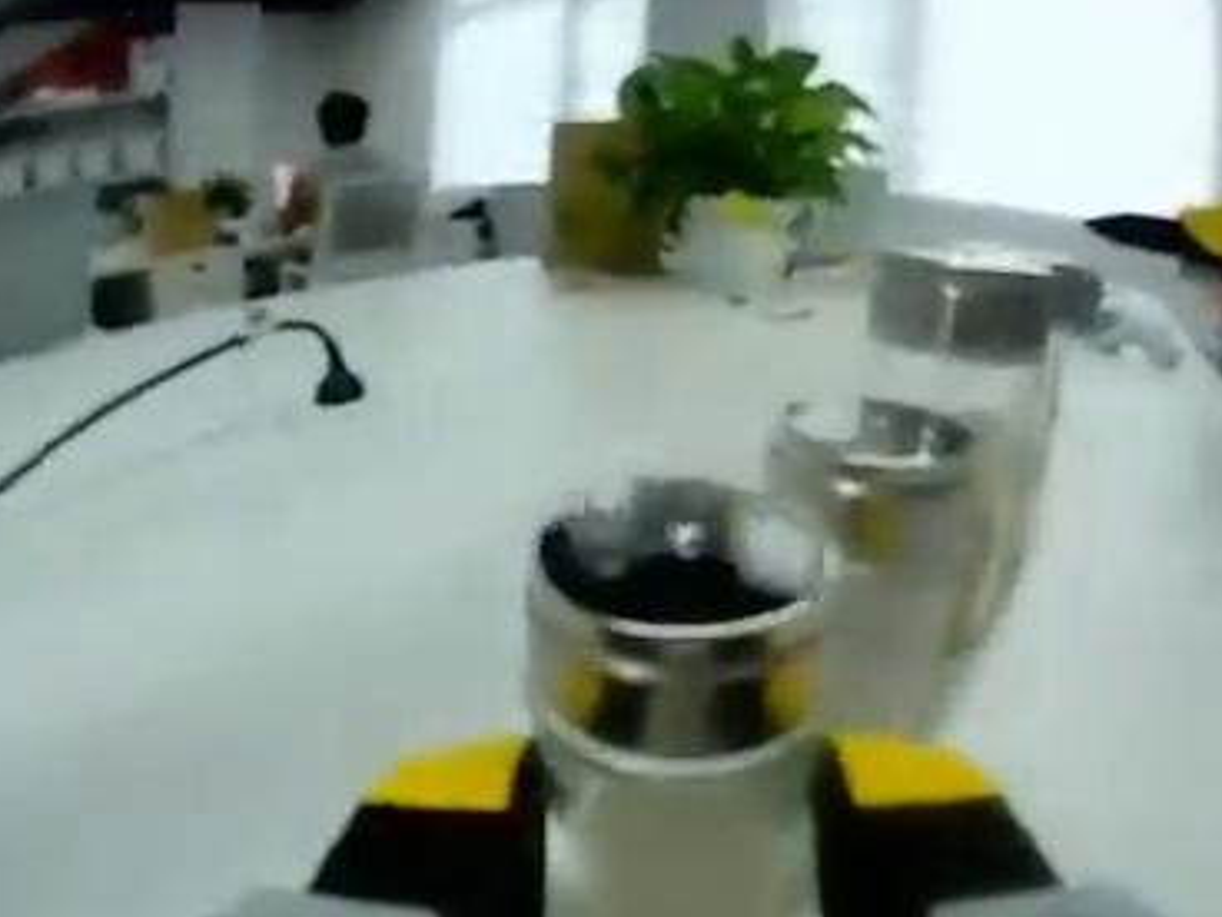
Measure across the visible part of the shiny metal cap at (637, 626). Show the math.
True size ≈ 3.9 cm
Edges: (532, 626), (818, 626)
Size in the image = 818 - 532 = 286 px
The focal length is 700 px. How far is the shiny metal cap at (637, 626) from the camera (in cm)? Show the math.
Depth = focal length * true size / size in the image = 700 * 3.9 / 286 = 9.5 cm
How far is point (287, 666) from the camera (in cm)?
18.0
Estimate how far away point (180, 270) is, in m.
2.054
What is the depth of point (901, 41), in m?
2.157
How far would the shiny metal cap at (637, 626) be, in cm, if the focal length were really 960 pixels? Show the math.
Depth = focal length * true size / size in the image = 960 * 3.9 / 286 = 13.1 cm
